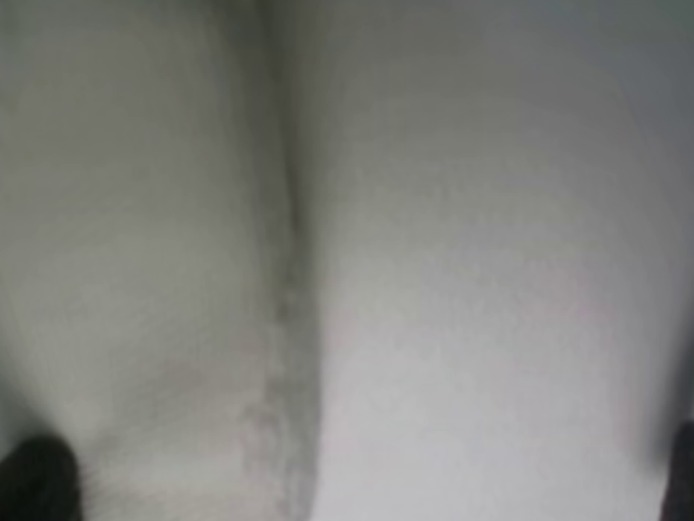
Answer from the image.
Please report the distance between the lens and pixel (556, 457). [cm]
Around 12.4cm.
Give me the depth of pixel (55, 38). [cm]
Estimated at 9.2cm.
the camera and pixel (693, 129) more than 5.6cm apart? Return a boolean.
true
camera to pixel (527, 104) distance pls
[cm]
I'd say 9.8cm.
